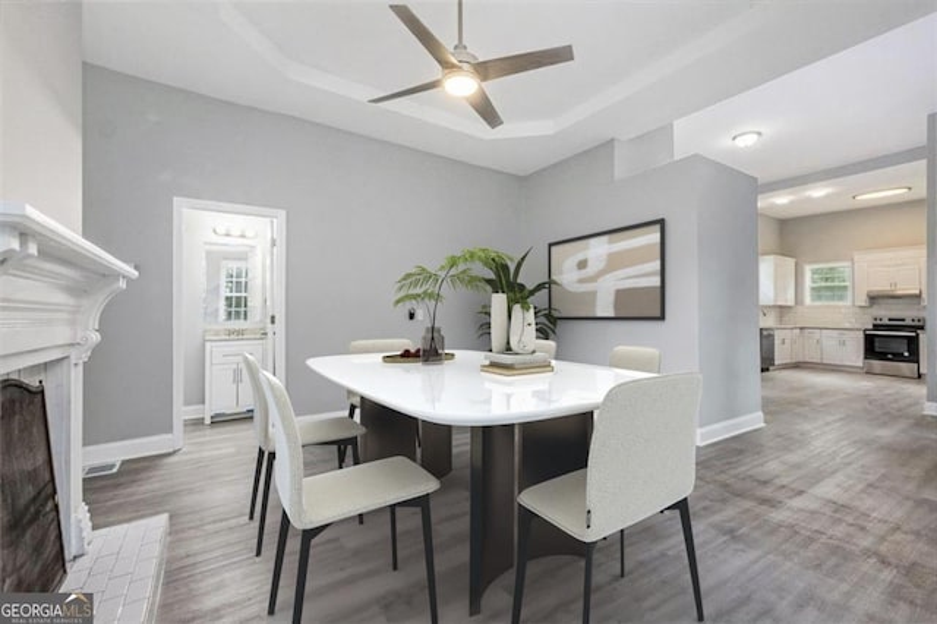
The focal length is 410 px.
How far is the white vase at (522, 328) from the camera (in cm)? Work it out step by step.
Endpoints: (519, 304), (519, 353)
Actual size ~ 23.8 cm
Size in pixels = 353 - 304 = 49 px
Distance from the camera = focal length * actual size / size in pixels = 410 * 23.8 / 49 = 199.1 cm
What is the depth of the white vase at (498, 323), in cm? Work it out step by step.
Endpoints: (499, 292), (499, 353)
Actual size ~ 29.7 cm
Size in pixels = 353 - 292 = 61 px
Distance from the camera = focal length * actual size / size in pixels = 410 * 29.7 / 61 = 199.6 cm
